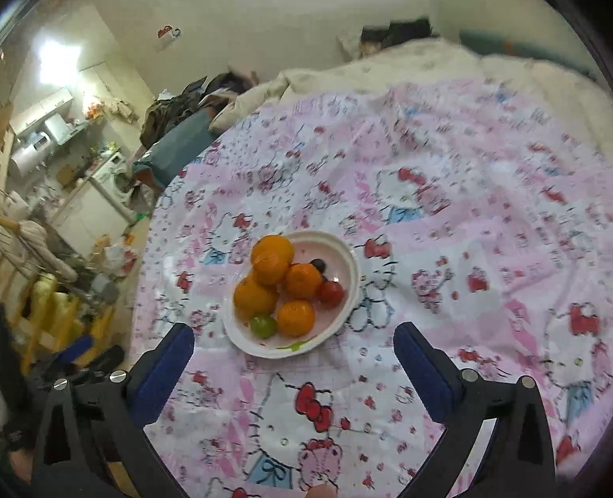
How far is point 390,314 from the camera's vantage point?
25.1cm

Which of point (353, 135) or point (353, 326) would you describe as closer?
point (353, 326)

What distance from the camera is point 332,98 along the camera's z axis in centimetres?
67.5

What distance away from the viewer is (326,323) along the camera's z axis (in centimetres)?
27.2

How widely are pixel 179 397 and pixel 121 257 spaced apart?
1.89 metres

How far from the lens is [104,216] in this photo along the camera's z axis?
1.89 meters

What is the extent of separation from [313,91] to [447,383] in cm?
90.8

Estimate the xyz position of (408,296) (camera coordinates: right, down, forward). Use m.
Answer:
(0.116, 0.053, 0.253)

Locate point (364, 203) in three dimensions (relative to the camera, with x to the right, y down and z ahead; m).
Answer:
(0.094, -0.073, 0.381)

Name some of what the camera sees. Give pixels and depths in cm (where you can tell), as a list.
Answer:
- dark grape (318, 264)
- bowl (353, 286): 27.9 cm
- oranges (296, 316): 27.0 cm

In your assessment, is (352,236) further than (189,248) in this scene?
No

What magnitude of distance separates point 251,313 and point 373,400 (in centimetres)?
18.3

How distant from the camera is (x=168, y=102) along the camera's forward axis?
30.56 inches

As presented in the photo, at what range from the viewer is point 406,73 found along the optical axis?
763 mm

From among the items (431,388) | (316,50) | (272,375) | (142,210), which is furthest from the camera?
(316,50)

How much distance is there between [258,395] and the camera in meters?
0.24

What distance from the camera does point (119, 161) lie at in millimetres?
2117

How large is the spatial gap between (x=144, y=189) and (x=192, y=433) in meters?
0.86
